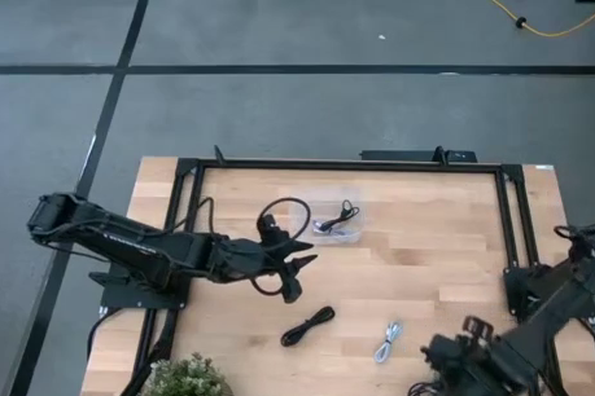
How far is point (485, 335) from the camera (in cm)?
76.7
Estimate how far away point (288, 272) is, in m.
0.796
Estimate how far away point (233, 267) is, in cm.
68.4
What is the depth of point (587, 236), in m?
0.669
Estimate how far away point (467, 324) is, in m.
0.775
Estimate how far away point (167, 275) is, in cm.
92.4
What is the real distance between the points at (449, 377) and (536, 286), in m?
0.298
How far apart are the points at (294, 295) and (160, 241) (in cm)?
25.7
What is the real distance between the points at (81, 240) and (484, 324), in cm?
75.9
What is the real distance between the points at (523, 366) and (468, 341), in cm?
19.7
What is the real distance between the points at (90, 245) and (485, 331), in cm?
75.6
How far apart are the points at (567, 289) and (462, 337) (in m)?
0.239
